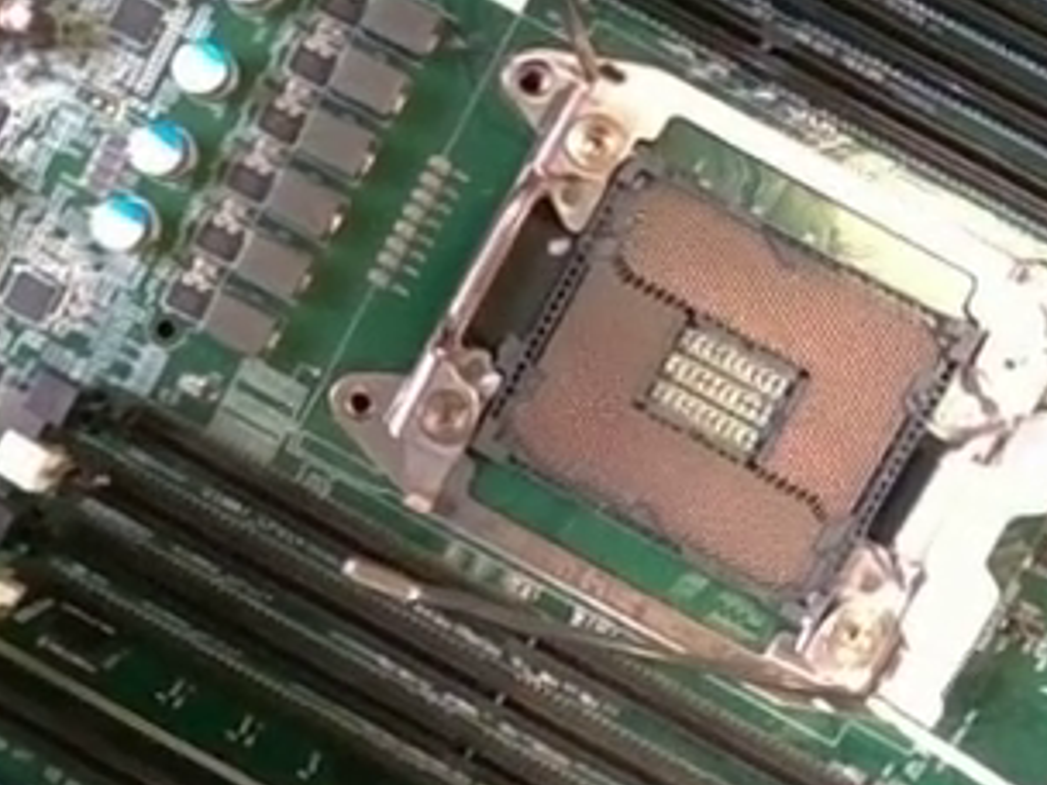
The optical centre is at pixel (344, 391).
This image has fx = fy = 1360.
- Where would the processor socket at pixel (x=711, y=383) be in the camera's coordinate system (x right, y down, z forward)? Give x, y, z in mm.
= (56, -1, 208)
